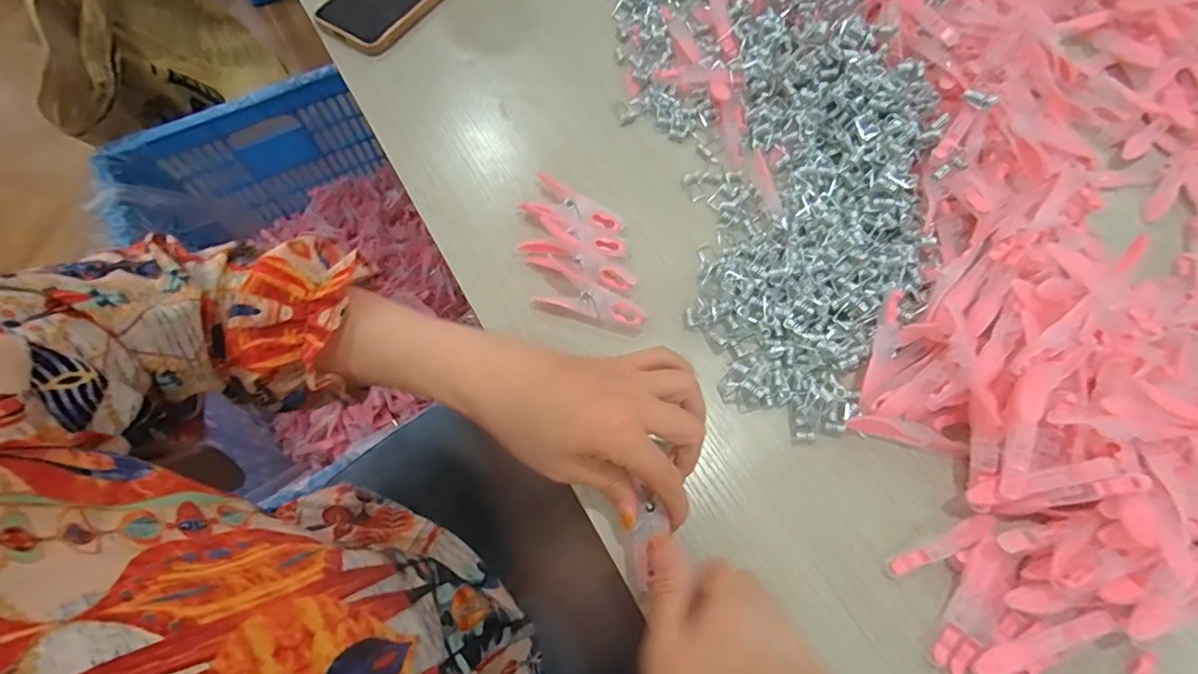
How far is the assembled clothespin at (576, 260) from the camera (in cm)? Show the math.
Opposite edges: (521, 242), (636, 281)
Actual span ≈ 8.7 cm
Apparent span = √((636 - 521)² + (281 - 242)²) = 121 px
Focal length ≈ 540 px
Depth = focal length · actual span / apparent span = 540 · 8.7 / 121 = 38.8 cm
